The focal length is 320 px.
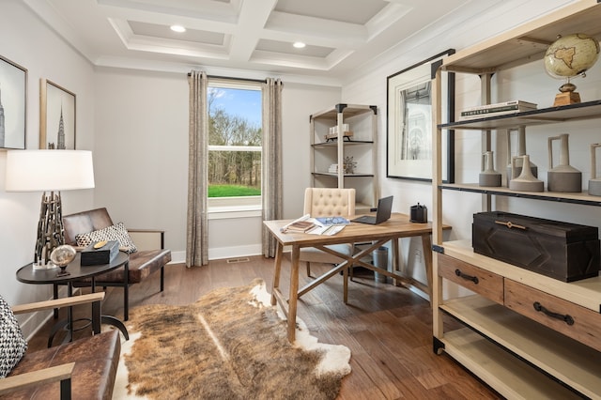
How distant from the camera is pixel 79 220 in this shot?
3.06 meters

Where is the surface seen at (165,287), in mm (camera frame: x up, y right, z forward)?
(-952, -1461, 3420)

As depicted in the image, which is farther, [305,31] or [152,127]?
[152,127]

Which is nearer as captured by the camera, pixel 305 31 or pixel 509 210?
pixel 509 210

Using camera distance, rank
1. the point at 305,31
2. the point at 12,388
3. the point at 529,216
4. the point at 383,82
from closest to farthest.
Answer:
the point at 12,388, the point at 529,216, the point at 305,31, the point at 383,82

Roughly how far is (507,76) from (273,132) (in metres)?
2.85

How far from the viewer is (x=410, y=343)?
91.3 inches

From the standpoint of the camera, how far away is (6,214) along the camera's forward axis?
7.09 feet

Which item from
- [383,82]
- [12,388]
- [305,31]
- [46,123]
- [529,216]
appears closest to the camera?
[12,388]

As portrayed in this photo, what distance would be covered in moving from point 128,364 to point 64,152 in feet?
4.79

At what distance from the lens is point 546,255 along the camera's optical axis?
1605 mm

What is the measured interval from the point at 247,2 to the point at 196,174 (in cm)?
223

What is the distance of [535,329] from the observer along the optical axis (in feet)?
6.11

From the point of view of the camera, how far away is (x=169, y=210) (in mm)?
4203

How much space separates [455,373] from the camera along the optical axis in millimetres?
1975

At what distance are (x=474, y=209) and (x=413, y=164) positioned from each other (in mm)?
879

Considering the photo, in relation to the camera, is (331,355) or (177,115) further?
(177,115)

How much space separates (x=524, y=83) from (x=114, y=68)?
4.27m

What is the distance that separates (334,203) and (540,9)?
2.32m

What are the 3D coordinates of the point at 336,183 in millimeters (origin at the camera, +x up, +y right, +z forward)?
(249, 547, 4773)

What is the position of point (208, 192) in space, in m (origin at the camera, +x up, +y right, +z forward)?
(0.10, -1.33, 4.59)

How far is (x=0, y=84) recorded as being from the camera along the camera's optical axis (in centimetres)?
206

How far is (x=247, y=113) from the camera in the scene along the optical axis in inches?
184
